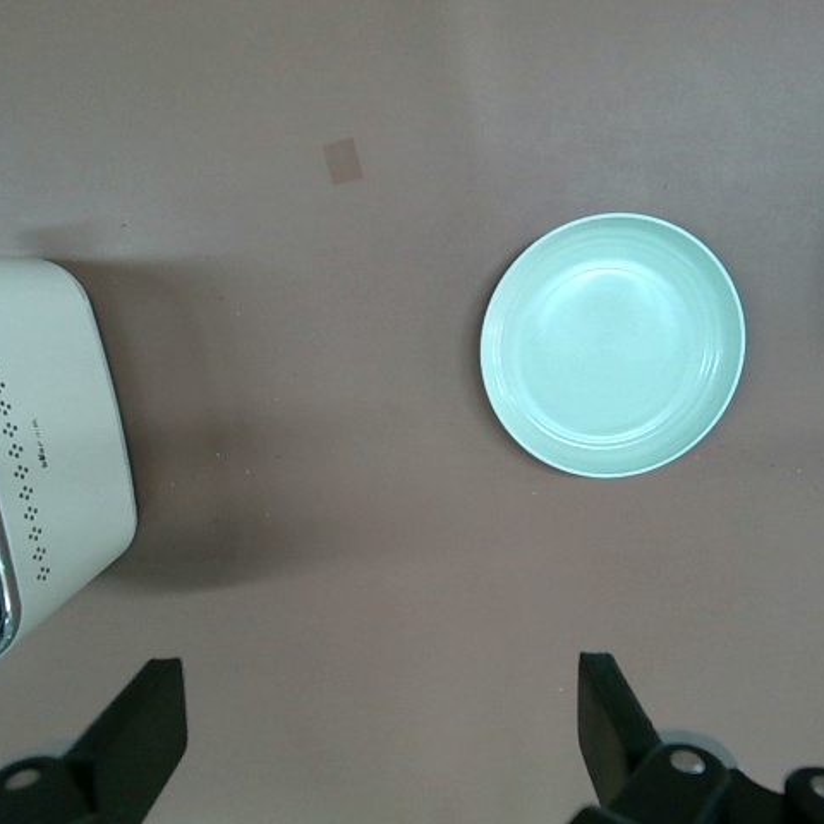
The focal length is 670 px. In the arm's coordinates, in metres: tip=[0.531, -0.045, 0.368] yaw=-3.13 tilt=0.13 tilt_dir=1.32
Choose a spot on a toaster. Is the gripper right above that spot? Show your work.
Toaster: at (4, 505)
Spot straight below the gripper: (430, 398)
Offset right in the picture ≈ -0.241 m
Offset up in the picture ≈ -0.028 m
Picture right, in the arm's axes = (cos(yaw), sin(yaw)) = (cos(-3.13), sin(-3.13)) = (-1.000, -0.012)
Picture up, in the arm's axes = (-sin(yaw), cos(yaw)) = (0.012, -1.000)
Move = offset right * picture right + offset up * picture up = -0.241 * (-1.000, -0.012) + (-0.028) * (0.012, -1.000) = (0.241, 0.031) m
Target = tip + move = (0.531, -0.045) + (0.241, 0.031) = (0.772, -0.014) m
Length of the move = sqrt(0.241^2 + 0.031^2) = 0.243 m
Lined up (within 0.02 m)? 0.243 >= 0.02, so no
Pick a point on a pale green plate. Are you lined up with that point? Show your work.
Pale green plate: at (615, 342)
Spot straight below the gripper: (430, 398)
Offset right in the picture ≈ 0.146 m
Offset up in the picture ≈ 0.043 m
Picture right, in the arm's axes = (cos(yaw), sin(yaw)) = (cos(-3.13), sin(-3.13)) = (-1.000, -0.012)
Picture up, in the arm's axes = (-sin(yaw), cos(yaw)) = (0.012, -1.000)
Move = offset right * picture right + offset up * picture up = 0.146 * (-1.000, -0.012) + 0.043 * (0.012, -1.000) = (-0.145, -0.045) m
Target = tip + move = (0.531, -0.045) + (-0.145, -0.045) = (0.386, -0.090) m
Length of the move = sqrt((-0.145)^2 + (-0.045)^2) = 0.152 m
Lined up (within 0.02 m)? 0.152 >= 0.02, so no
